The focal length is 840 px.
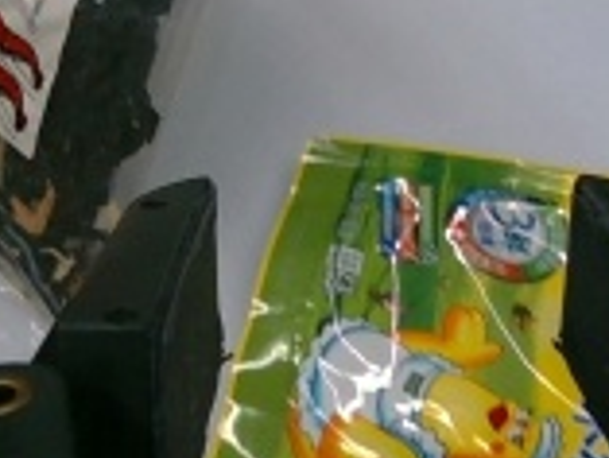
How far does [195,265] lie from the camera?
0.086 m

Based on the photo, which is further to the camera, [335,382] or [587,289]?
[335,382]

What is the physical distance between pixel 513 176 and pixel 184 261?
0.242 meters

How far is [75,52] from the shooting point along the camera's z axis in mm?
270

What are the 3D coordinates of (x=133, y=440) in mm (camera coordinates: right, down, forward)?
(-14, 18, 72)

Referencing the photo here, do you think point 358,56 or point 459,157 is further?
point 358,56

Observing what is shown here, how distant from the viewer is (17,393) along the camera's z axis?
0.223 feet

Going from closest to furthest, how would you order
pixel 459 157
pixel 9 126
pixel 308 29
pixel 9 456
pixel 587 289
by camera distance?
pixel 9 456 → pixel 587 289 → pixel 9 126 → pixel 459 157 → pixel 308 29

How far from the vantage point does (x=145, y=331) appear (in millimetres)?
70

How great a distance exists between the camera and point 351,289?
27.8cm

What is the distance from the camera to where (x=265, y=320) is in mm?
273

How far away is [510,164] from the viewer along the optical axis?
0.310 metres

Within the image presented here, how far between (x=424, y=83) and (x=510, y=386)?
6.11 inches

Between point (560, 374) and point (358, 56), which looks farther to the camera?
point (358, 56)

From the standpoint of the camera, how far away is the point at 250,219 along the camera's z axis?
1.067ft

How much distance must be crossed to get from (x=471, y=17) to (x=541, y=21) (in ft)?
0.105

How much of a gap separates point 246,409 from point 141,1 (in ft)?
0.421

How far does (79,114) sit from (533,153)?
0.176 metres

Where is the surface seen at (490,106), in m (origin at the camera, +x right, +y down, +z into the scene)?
(0.079, -0.052, 0.351)

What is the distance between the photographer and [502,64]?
0.367 m

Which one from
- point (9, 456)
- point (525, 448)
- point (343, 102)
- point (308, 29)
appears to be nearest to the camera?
point (9, 456)

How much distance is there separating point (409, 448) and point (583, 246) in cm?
16.5

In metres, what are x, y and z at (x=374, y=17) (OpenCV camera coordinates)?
(0.033, -0.100, 0.392)
